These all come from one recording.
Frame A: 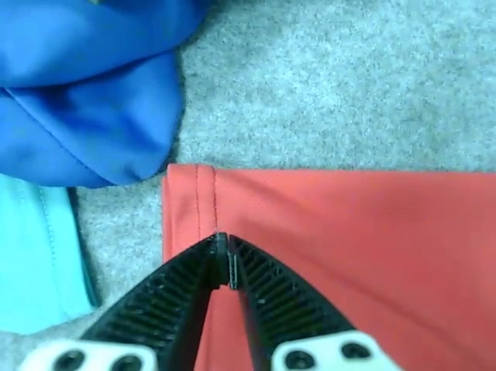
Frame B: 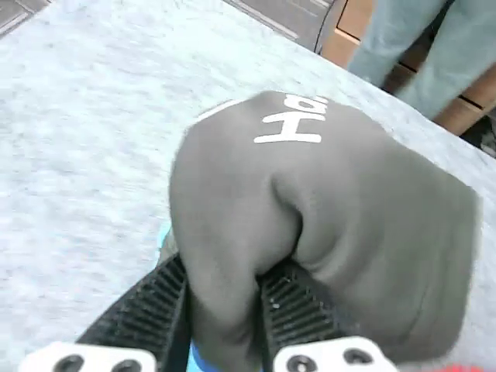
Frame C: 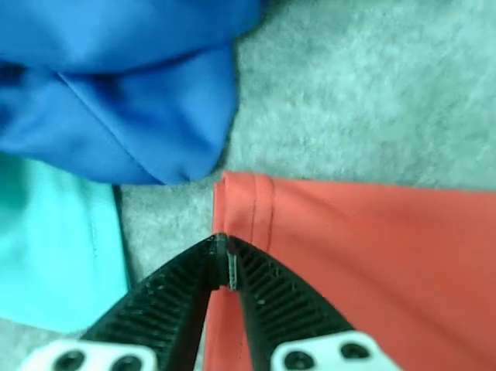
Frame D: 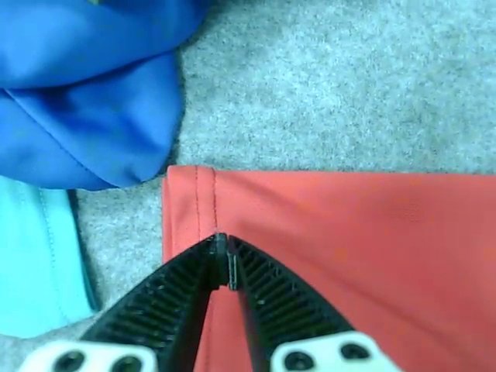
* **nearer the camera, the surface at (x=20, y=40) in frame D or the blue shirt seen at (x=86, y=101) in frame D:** The surface at (x=20, y=40) in frame D.
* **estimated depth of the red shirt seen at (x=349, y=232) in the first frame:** 14.5 cm.
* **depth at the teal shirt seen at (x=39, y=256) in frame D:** 14.2 cm.
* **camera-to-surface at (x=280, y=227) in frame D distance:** 14.4 cm.
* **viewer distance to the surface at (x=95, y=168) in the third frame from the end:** 30.8 cm.
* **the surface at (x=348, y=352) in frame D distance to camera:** 7.6 cm.
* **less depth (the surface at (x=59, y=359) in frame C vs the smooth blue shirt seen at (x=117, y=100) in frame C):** The surface at (x=59, y=359) in frame C.
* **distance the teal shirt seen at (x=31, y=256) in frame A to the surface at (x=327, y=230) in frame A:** 12.0 cm.
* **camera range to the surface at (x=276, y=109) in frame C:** 15.1 cm.
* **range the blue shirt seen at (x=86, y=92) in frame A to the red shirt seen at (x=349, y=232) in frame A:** 12.4 cm.
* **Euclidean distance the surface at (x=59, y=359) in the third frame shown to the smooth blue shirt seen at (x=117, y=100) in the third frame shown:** 9.0 cm.
